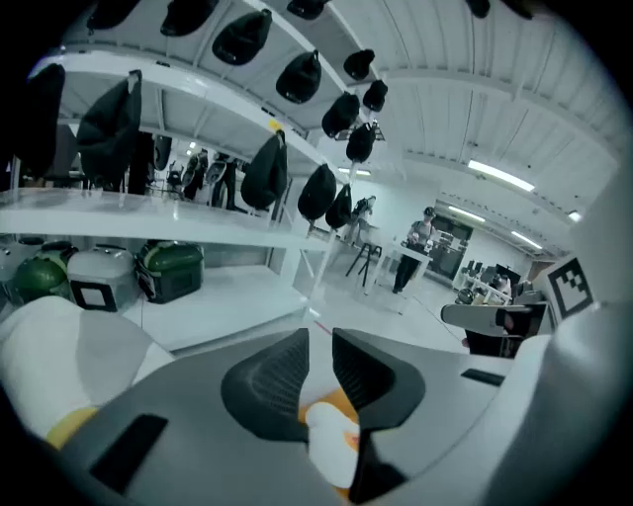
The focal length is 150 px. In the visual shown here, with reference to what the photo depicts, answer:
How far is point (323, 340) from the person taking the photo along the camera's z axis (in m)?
0.956

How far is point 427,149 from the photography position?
2.264 meters

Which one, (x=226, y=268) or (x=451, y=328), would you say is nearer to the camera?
(x=226, y=268)

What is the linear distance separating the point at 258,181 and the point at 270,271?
0.995 metres

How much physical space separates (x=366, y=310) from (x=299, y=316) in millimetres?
798

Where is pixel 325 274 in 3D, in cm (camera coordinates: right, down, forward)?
(10.3, 27.0, 220.3)

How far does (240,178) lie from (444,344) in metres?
4.421

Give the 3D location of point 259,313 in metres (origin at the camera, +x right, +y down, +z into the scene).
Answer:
(-0.329, 0.322, 0.774)

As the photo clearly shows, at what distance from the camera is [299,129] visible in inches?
40.80

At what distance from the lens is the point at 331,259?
2351 mm

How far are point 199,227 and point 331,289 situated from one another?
5.212ft

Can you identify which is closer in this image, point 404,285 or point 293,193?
point 293,193

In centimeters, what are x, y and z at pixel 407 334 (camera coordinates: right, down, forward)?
(90.1, 79.7, 129.3)

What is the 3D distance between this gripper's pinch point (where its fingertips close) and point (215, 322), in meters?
0.742

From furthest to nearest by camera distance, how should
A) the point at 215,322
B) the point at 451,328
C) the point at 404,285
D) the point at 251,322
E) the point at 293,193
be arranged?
the point at 404,285 → the point at 451,328 → the point at 293,193 → the point at 251,322 → the point at 215,322

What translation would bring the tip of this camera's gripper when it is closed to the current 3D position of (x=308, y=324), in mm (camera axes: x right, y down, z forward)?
(-89, 461, 954)

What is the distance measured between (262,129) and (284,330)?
3.512 feet

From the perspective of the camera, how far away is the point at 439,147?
6.618 ft

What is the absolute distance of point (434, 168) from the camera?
8.411 ft

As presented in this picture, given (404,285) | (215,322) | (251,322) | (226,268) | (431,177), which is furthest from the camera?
(431,177)

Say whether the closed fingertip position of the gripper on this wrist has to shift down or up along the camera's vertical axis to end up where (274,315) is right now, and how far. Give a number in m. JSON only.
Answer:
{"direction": "down", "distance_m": 0.299}

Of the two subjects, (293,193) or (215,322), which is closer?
(215,322)

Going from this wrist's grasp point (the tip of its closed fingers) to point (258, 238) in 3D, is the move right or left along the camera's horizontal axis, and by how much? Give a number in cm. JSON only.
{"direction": "left", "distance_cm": 24.4}

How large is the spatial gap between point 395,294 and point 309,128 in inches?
99.32

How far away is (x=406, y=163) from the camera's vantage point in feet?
9.656

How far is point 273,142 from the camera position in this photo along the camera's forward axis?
15.93 inches

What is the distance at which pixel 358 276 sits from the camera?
2604 mm
